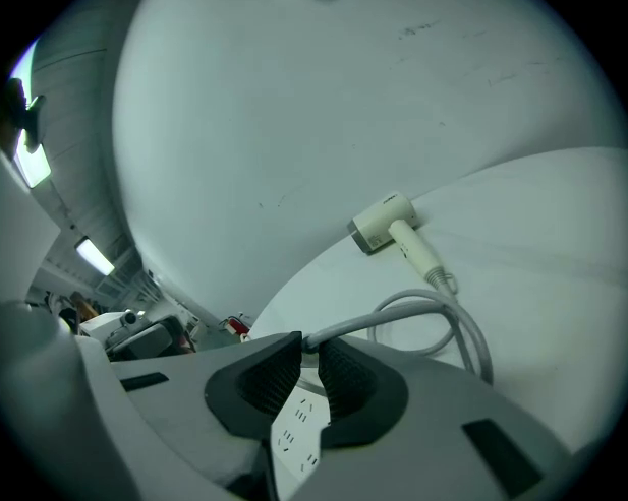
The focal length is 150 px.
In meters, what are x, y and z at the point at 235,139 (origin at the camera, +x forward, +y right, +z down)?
(0.331, -0.208, -0.299)

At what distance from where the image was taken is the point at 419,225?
0.244 m

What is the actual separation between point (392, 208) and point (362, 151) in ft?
0.500

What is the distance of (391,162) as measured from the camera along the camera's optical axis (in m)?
0.283

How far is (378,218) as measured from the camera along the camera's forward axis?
0.245m

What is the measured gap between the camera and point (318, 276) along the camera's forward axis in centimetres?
35.8

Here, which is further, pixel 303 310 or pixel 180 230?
pixel 180 230

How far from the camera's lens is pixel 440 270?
0.498 feet

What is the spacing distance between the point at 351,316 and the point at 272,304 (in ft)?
0.876

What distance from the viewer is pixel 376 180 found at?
12.53 inches

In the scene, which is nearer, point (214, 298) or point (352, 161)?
point (352, 161)

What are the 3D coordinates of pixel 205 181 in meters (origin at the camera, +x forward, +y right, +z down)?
(0.450, -0.386, -0.248)

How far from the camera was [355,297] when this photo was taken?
0.785 ft

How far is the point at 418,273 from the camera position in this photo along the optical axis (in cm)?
18.7

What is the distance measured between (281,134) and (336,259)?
1.058ft

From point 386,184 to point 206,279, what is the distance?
1.254 metres

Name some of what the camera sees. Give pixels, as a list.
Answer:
- grey cord (433, 310)

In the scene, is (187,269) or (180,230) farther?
(187,269)
